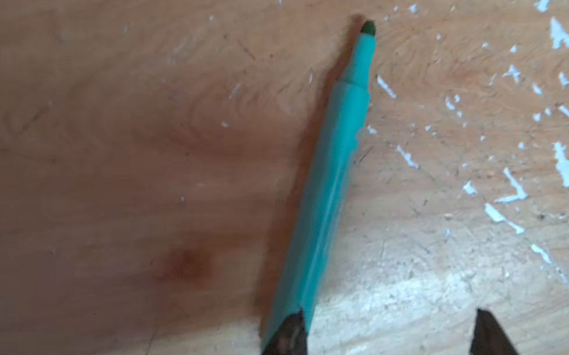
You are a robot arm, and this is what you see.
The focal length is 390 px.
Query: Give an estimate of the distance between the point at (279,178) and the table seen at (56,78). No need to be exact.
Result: 0.08 metres
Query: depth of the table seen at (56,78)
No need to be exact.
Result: 0.15 metres
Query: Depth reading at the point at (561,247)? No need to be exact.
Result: 0.17 metres
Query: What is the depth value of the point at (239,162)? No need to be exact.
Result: 0.15 metres
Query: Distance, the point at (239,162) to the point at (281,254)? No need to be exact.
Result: 0.04 metres
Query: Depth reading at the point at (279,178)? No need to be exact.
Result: 0.16 metres
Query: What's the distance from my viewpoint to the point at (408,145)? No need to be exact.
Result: 0.16 metres
